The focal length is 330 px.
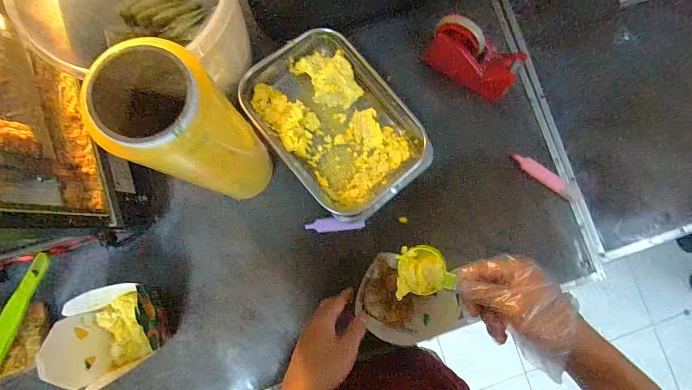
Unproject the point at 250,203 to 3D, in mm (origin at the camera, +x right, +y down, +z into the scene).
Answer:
(-165, 14, 572)

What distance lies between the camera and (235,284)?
56.7 cm

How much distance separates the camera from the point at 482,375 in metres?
1.45

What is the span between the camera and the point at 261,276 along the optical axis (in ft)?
1.87

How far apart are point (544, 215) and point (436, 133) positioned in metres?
0.24

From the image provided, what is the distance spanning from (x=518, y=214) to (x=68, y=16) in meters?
0.76

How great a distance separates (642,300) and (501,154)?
154.3 cm

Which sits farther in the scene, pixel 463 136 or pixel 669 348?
pixel 669 348

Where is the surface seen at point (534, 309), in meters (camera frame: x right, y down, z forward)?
(0.179, 0.108, 0.313)

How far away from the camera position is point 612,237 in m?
0.62

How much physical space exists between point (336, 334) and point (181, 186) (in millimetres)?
360

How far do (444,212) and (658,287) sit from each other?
167.6 cm

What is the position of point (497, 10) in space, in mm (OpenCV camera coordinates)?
(290, -354, 634)

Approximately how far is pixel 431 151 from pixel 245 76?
325 millimetres

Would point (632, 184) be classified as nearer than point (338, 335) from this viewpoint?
No

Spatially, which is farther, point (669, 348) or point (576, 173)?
point (669, 348)

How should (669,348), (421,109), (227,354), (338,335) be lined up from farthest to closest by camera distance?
(669,348) → (421,109) → (227,354) → (338,335)

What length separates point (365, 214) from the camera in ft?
1.80

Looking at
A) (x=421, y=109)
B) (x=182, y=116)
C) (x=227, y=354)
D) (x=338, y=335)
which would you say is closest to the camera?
(x=182, y=116)

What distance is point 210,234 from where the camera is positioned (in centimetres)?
57.1

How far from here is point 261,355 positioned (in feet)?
1.79

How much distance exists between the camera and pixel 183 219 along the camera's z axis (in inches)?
22.16

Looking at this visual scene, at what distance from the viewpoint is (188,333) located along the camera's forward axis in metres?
0.55
